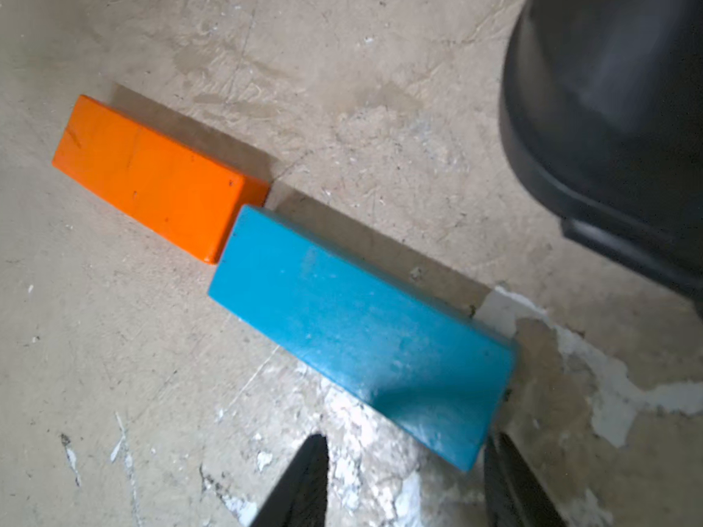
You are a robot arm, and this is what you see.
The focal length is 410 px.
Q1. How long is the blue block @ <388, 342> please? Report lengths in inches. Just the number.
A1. 3.5

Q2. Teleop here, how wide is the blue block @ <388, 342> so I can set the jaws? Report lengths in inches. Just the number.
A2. 1.2

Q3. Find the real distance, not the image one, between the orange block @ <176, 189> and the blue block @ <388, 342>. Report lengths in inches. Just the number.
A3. 3.4

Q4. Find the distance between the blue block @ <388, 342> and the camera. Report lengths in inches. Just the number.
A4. 4.1

